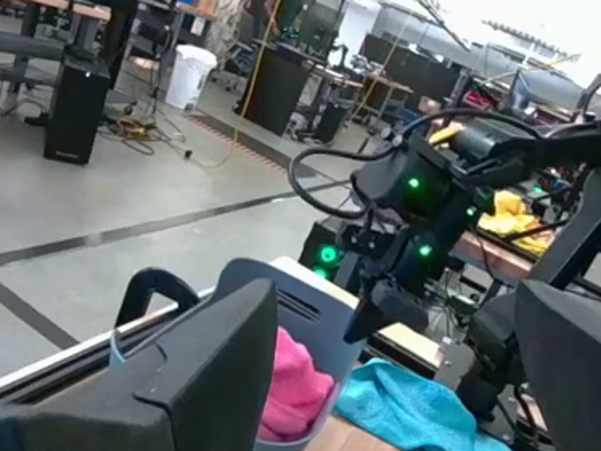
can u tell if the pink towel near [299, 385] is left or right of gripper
left

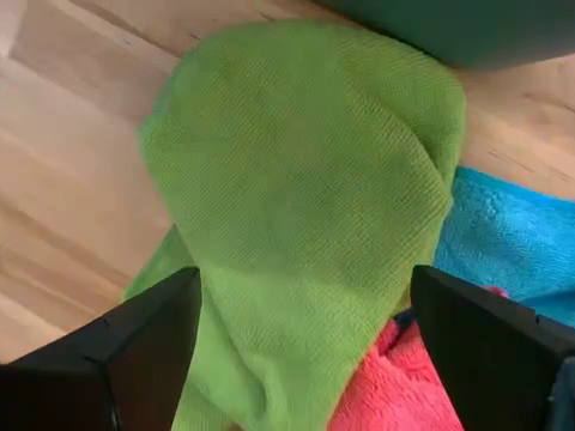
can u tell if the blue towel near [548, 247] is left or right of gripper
right

